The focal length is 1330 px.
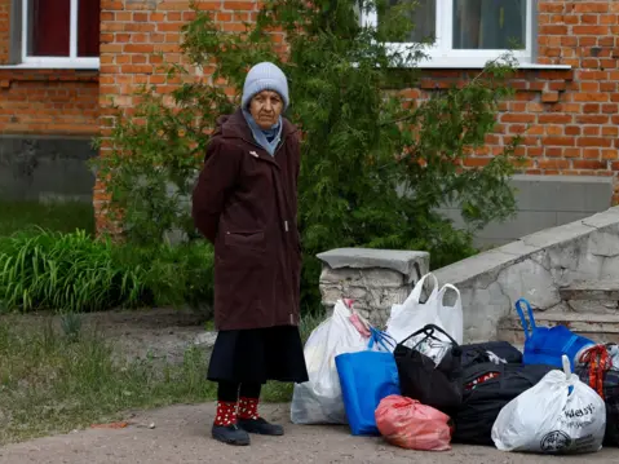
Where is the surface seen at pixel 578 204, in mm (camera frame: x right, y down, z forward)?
(2238, -226, 11032)

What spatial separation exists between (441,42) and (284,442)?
602 cm

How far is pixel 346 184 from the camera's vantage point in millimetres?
8661

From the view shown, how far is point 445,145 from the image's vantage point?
28.4 feet

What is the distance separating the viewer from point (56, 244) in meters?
10.8

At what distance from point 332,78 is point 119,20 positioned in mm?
3835

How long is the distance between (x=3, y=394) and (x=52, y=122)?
8103mm

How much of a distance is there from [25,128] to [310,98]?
7392 millimetres

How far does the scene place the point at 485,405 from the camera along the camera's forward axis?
6.28m

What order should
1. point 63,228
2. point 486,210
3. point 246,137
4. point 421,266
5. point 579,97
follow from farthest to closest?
point 63,228
point 579,97
point 486,210
point 421,266
point 246,137

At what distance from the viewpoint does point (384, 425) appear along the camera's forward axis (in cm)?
616

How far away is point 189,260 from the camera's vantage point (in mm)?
9193

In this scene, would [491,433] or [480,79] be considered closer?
[491,433]

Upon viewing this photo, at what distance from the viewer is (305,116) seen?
27.3 feet

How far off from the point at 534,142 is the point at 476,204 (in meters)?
2.41

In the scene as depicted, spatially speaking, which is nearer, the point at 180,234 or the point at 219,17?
the point at 180,234

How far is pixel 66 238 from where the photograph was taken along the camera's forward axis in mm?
10962

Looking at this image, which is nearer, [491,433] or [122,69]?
[491,433]

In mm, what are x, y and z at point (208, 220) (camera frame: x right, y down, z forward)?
(-467, -54, 6188)

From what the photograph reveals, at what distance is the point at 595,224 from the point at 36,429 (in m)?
3.91

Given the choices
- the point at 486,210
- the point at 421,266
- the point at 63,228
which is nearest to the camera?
the point at 421,266

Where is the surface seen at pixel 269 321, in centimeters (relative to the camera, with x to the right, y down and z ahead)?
(-18, 41, 612)

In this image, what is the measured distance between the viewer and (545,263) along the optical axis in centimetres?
809
